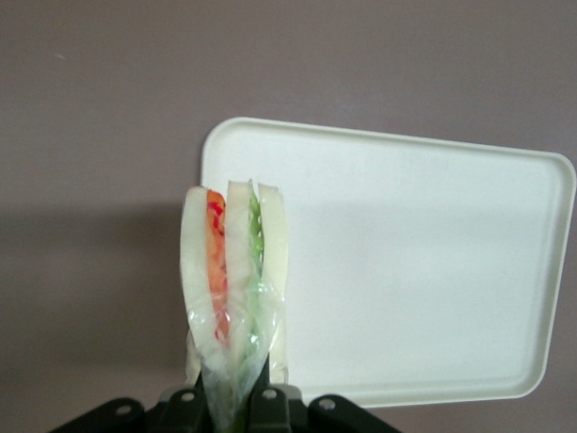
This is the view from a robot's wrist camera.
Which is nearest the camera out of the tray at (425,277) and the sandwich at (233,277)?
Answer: sandwich
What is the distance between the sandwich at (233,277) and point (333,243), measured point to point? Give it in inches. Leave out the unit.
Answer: 8.4
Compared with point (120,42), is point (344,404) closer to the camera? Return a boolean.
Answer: True
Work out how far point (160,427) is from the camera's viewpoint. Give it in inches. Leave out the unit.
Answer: 3.5
